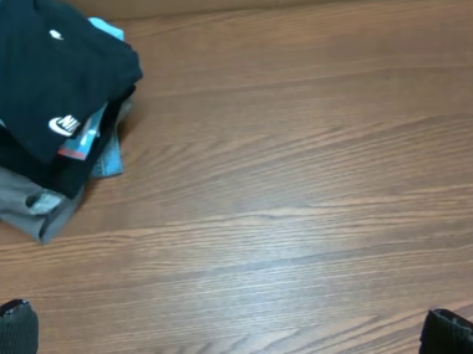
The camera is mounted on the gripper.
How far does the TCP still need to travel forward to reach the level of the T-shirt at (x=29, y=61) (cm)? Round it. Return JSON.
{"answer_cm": 37}
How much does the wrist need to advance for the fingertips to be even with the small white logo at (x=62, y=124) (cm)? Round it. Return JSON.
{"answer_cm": 34}
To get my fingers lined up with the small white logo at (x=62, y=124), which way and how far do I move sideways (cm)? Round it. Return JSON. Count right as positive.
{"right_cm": -18}
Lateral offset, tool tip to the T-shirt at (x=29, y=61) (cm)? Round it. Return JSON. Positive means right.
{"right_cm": -21}
